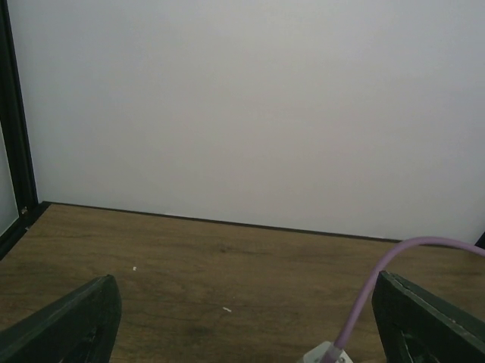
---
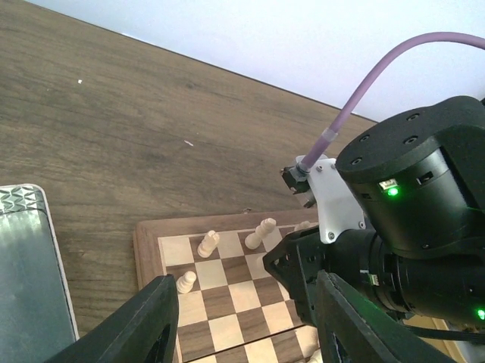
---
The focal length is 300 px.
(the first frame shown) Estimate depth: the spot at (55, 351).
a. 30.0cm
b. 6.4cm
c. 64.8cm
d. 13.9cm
b
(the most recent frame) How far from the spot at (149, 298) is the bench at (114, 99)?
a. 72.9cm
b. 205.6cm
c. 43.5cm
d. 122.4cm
c
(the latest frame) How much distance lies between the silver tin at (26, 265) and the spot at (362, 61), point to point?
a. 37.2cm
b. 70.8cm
b
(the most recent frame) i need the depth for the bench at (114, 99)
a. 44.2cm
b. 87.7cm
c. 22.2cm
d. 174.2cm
a
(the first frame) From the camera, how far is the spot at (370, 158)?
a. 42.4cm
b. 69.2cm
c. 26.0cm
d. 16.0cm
b
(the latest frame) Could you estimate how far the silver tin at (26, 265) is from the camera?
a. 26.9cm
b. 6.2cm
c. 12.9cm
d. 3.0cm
a
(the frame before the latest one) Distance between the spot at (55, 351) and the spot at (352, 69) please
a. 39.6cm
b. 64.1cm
b
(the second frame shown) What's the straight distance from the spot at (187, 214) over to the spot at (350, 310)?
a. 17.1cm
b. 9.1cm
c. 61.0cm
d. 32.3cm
d
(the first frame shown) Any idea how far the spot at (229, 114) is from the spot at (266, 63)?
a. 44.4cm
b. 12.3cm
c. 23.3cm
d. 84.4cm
b
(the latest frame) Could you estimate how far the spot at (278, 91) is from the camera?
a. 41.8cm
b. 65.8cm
b
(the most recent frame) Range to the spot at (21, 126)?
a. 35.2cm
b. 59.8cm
a
